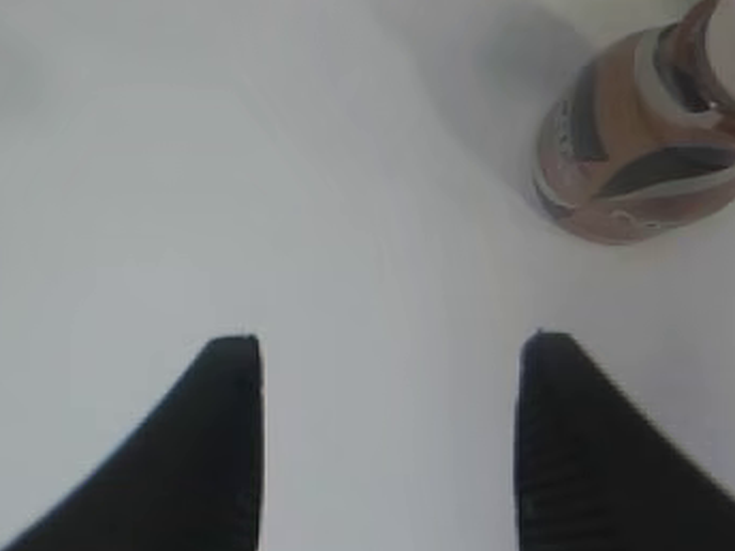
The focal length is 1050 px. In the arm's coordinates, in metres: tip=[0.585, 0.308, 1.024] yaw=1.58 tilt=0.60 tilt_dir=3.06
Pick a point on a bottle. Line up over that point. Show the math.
Bottle: pixel (665, 127)
Going straight down, the gripper lands at: (333, 389)
Error right in the image ≈ 0.080 m
Error up in the image ≈ 0.066 m
Image right, in the arm's axes = (cos(yaw), sin(yaw)) = (cos(1.58), sin(1.58)) = (-0.009, 1.000)
Image up, in the arm's axes = (-sin(yaw), cos(yaw)) = (-1.000, -0.009)
Move = error right × image right + error up × image up = 0.080 × (-0.009, 1.000) + 0.066 × (-1.000, -0.009) = (-0.067, 0.079) m
Goal = tip + move = (0.585, 0.308) + (-0.067, 0.079) = (0.518, 0.387) m
Length of the move = √((-0.067)² + 0.079²) = 0.104 m
Lined up already (within 0.02 m)? 0.104 ≥ 0.02, so no
